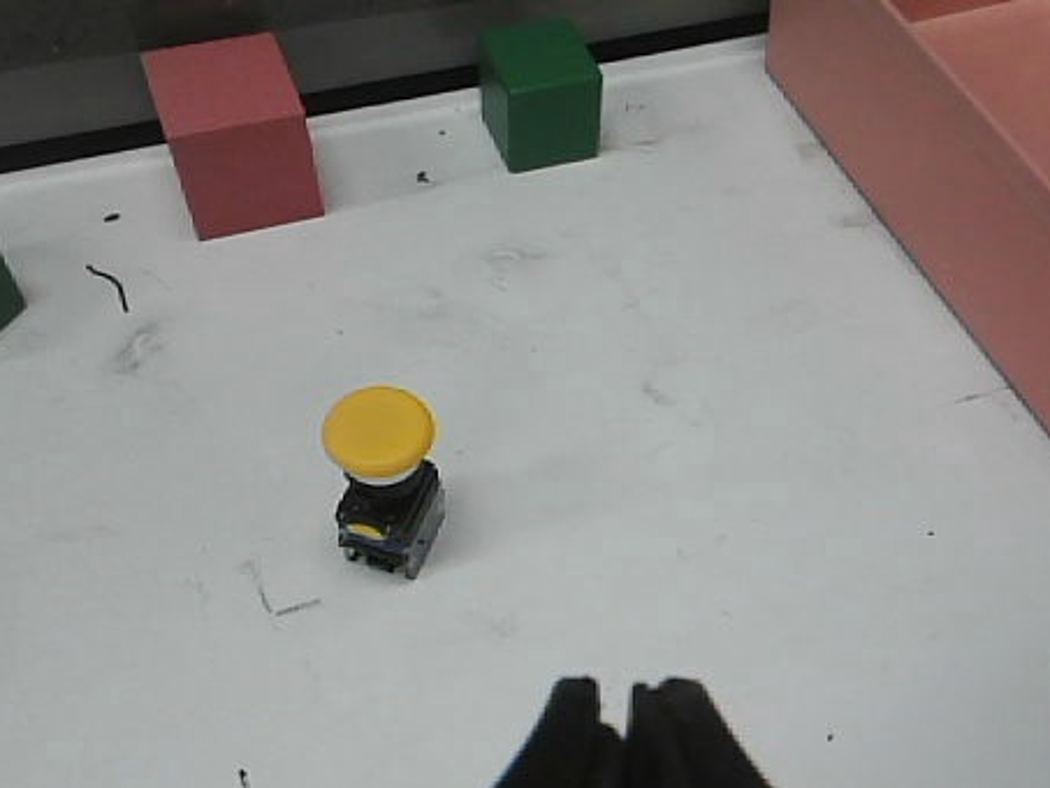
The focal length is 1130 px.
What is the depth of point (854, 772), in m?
0.42
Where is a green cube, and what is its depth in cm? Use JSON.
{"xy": [541, 89], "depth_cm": 54.3}
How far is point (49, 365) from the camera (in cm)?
48.9
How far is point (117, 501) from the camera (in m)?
0.46
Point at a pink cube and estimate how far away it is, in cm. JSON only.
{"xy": [235, 130], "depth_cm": 49.3}
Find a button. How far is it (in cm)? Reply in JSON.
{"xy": [388, 485], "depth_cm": 40.3}
